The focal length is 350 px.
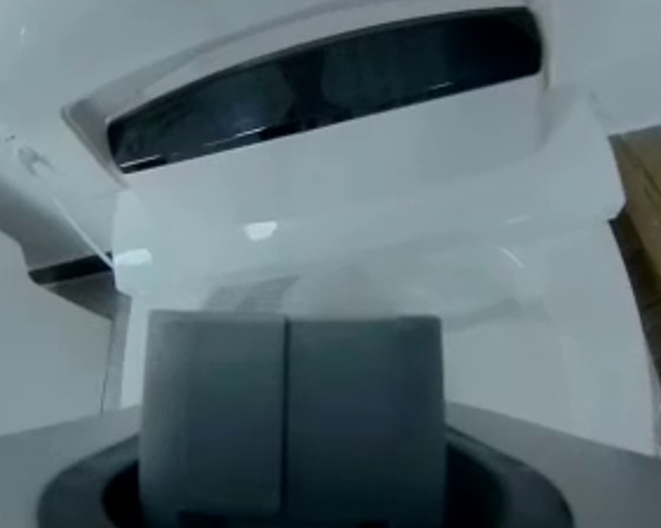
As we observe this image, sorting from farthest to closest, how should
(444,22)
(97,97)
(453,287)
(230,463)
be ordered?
(453,287) → (97,97) → (444,22) → (230,463)

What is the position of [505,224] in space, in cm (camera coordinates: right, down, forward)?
(11.5, -2.4, 22.1)

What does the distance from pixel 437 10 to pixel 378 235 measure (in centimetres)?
14.2

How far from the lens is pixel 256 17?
0.147 m

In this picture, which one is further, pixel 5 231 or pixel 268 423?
pixel 5 231

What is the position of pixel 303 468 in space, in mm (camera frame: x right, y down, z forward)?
(-5, 41, 67)

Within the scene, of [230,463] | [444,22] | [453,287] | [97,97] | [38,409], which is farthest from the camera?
[38,409]

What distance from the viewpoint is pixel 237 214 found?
0.797 ft

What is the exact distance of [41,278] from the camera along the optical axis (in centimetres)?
86.2

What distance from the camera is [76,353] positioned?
0.669m

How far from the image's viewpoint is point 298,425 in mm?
68

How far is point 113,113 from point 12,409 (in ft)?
2.047

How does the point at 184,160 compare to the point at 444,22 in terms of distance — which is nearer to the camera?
the point at 444,22

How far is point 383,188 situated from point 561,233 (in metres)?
0.132

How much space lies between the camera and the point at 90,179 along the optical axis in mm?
233

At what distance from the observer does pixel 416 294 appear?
366 millimetres

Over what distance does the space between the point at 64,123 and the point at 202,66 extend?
104mm

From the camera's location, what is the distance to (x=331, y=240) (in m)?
0.239

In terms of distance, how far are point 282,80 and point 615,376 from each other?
27.5 centimetres

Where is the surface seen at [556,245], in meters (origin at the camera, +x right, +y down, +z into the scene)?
(0.160, -0.010, 0.229)

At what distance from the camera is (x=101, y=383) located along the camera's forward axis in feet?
2.402

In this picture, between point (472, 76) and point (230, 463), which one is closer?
point (230, 463)

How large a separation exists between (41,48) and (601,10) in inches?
12.27
